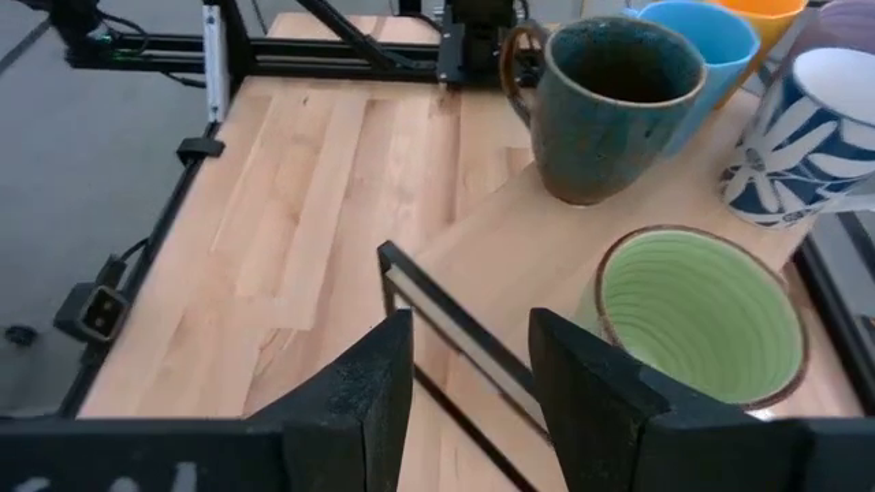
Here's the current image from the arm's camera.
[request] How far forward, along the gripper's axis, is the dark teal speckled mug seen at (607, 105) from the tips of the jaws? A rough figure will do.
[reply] 180 mm
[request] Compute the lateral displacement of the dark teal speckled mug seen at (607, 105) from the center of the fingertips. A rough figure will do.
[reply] 93 mm right
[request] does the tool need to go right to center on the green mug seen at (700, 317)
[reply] Yes
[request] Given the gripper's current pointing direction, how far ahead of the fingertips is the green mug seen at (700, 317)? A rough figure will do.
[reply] 102 mm
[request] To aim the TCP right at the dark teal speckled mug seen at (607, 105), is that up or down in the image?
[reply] Up
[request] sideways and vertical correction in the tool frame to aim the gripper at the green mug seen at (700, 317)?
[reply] 125 mm right, then 56 mm down
